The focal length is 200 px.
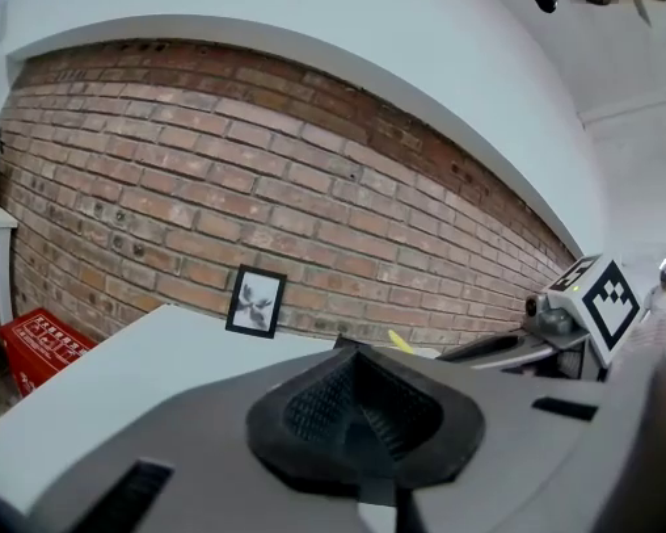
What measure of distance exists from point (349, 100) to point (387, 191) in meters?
0.289

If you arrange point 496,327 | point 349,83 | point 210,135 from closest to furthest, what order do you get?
point 210,135 → point 349,83 → point 496,327

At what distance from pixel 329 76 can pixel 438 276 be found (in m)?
0.702

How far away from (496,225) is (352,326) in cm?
69.2

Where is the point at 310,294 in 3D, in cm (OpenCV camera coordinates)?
(-5.8, 7.2, 50.3)

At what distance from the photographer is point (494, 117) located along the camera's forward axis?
0.405 m

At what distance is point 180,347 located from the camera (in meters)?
0.305

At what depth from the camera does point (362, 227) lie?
1.671 ft

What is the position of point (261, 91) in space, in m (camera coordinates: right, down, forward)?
(-0.202, -0.453, 0.395)

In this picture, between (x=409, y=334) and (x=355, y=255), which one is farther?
(x=409, y=334)

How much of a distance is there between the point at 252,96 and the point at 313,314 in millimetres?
597

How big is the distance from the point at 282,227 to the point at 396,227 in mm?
310

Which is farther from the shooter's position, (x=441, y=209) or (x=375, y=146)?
(x=441, y=209)

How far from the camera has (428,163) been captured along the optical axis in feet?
1.728

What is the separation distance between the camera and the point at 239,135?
0.407 m

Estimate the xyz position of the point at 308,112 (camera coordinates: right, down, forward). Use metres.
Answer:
(-0.073, -0.403, 0.431)

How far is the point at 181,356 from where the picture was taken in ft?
0.938

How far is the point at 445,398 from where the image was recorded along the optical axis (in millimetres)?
56

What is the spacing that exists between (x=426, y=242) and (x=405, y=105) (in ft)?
1.344

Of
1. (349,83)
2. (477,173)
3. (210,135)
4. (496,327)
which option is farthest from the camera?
(496,327)

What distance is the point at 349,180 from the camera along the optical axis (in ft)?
1.589

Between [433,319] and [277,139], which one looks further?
[433,319]

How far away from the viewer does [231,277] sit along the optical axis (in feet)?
1.491
